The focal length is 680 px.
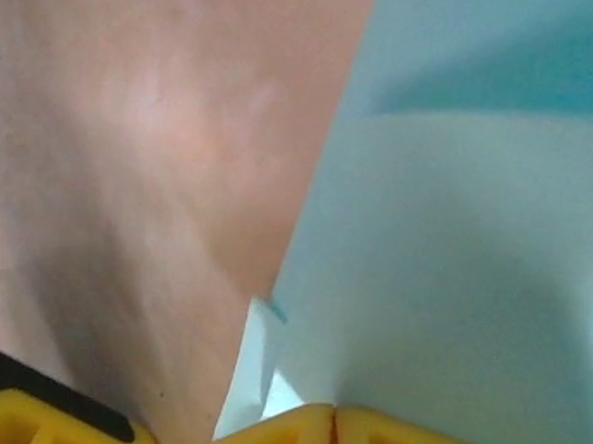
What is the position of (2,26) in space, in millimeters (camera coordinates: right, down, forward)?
(-71, -47, 165)

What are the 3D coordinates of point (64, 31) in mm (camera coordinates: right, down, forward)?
(-48, -39, 141)

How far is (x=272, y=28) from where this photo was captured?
0.307 feet

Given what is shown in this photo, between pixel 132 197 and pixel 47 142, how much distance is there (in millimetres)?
38

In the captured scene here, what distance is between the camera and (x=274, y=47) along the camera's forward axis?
9.4cm

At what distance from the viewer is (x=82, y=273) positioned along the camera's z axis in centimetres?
16.0

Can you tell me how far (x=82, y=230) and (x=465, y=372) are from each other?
102mm

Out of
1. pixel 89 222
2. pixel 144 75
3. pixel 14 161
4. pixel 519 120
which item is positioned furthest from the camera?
pixel 14 161

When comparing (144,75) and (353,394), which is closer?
(353,394)

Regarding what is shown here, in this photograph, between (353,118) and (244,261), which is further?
(244,261)

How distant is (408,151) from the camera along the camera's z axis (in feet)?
0.26

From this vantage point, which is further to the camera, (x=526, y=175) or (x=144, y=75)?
(x=144, y=75)

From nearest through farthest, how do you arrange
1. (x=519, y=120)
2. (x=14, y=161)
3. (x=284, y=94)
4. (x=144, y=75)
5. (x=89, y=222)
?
(x=519, y=120)
(x=284, y=94)
(x=144, y=75)
(x=89, y=222)
(x=14, y=161)

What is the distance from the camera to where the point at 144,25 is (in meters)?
0.12

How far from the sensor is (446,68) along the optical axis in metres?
0.07

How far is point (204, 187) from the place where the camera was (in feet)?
0.38

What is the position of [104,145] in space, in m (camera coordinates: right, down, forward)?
(-0.038, -0.015, 0.138)

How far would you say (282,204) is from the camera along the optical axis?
0.329ft

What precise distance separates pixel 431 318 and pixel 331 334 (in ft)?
0.06

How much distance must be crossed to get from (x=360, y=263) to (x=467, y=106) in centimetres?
2.7

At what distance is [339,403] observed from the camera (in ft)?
0.33

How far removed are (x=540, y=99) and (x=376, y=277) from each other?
0.108 feet
